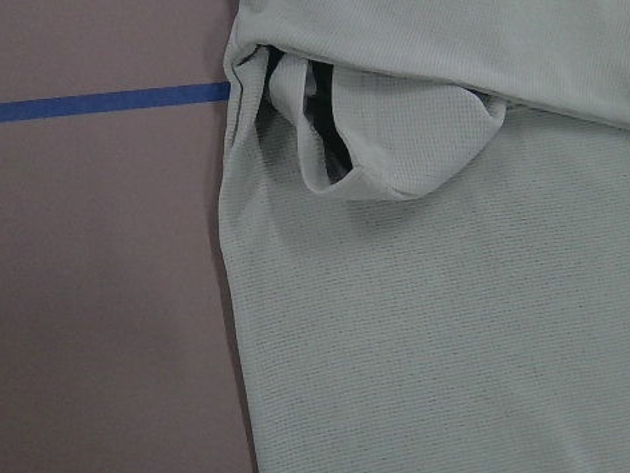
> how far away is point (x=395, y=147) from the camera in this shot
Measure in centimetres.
30.7 centimetres
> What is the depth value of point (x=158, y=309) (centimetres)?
29.4 centimetres
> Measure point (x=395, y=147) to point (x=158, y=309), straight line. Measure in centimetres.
13.9 centimetres
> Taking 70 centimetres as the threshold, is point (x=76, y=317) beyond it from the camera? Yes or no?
no
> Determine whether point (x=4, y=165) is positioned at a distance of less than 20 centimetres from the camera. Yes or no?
no
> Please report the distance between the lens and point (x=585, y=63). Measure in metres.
0.341 metres
